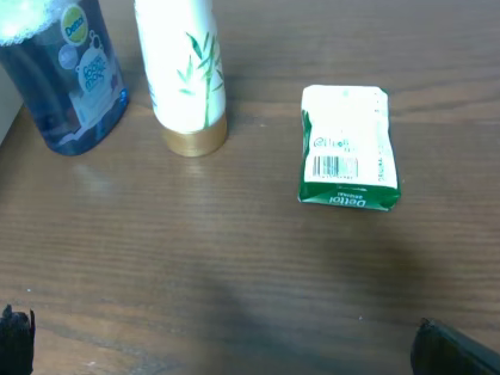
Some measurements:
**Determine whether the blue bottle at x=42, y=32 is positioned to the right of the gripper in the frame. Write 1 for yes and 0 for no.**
0

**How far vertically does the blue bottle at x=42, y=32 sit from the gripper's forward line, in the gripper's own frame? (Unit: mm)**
70 mm up.

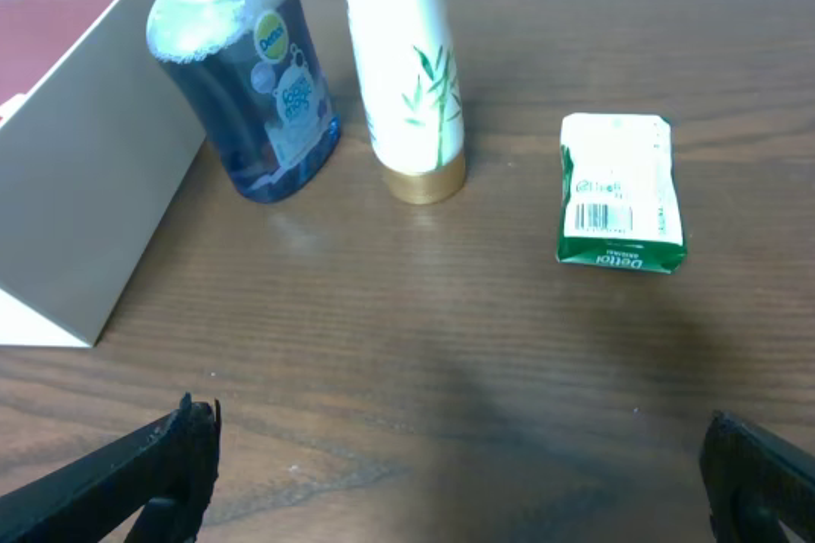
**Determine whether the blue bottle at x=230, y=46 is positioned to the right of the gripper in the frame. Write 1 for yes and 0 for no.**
0

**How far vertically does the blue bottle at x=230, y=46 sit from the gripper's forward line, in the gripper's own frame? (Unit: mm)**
70 mm up.

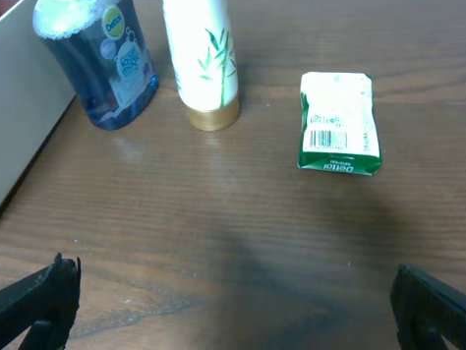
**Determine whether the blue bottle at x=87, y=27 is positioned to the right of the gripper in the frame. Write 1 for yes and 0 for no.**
0

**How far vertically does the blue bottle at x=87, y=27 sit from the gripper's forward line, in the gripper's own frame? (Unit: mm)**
71 mm up.

